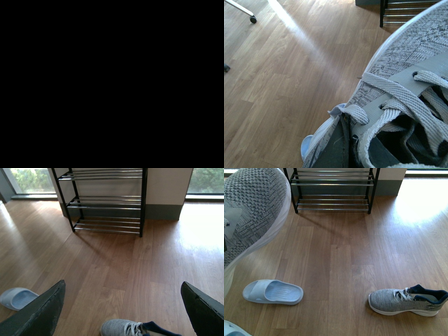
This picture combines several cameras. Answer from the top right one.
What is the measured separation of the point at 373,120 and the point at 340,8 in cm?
109.5

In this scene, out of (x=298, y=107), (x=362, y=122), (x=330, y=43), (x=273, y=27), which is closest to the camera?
(x=362, y=122)

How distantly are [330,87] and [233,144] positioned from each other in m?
0.545

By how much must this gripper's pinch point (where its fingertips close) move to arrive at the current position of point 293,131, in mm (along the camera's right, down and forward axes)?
(-200, 184, 521)

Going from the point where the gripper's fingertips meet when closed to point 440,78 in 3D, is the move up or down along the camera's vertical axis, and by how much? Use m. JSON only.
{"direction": "up", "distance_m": 0.026}

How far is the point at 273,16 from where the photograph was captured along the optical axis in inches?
47.76

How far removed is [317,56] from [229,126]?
599mm

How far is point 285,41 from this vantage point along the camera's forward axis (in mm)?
971

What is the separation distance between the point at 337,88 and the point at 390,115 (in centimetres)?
59.1

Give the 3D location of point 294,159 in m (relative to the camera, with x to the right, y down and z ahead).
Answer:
(-0.169, 0.299, 0.567)

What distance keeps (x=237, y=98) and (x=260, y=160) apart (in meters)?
0.411

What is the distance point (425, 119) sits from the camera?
0.070 meters

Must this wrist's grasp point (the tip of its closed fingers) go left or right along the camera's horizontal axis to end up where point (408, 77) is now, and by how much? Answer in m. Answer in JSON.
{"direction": "right", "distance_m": 0.036}

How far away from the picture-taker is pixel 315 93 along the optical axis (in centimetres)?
68.4

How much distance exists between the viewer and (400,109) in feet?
0.237

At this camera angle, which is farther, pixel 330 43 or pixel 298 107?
pixel 330 43

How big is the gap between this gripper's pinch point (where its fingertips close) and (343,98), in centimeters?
52.7

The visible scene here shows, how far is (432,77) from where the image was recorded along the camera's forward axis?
0.251 ft

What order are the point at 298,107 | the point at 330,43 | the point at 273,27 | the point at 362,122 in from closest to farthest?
the point at 362,122 < the point at 298,107 < the point at 330,43 < the point at 273,27

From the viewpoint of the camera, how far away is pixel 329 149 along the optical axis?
0.204 ft

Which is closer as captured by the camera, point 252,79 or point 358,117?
point 358,117

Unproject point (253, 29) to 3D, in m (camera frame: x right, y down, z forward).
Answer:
(-0.701, -0.484, 1.179)

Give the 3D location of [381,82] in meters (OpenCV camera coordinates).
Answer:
(0.029, -0.002, 0.088)

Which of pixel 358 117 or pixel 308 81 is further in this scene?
pixel 308 81

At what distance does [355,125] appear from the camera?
0.078 meters

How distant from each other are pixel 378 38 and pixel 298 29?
57.7 centimetres

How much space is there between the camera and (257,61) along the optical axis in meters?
0.933
